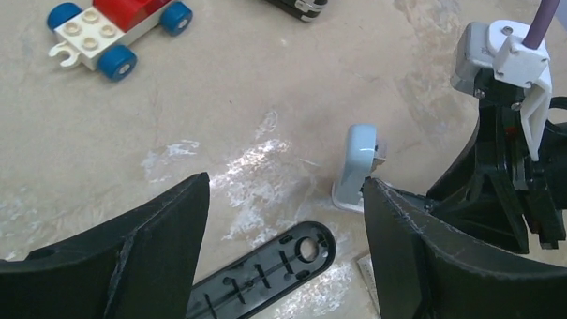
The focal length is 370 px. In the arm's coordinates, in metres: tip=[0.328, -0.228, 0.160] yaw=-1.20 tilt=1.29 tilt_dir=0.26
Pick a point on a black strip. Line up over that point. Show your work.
Black strip: at (266, 278)
Going straight down, the gripper lands at: (223, 236)
Error right in the picture ~ 0.034 m
Error up in the picture ~ -0.028 m
Picture right, in the arm's axes = (cos(yaw), sin(yaw)) = (cos(-1.20), sin(-1.20)) = (0.362, -0.932)
Picture up, in the arm's axes = (-sin(yaw), cos(yaw)) = (0.932, 0.362)
Move = error right * picture right + error up * picture up = 0.034 * (0.362, -0.932) + (-0.028) * (0.932, 0.362) = (-0.014, -0.042) m
Target = tip + move = (0.328, -0.228) + (-0.014, -0.042) = (0.314, -0.270) m
Length of the move = sqrt((-0.014)**2 + (-0.042)**2) = 0.044 m
Lined up before the move (within 0.02 m)? 0.044 >= 0.02, so no
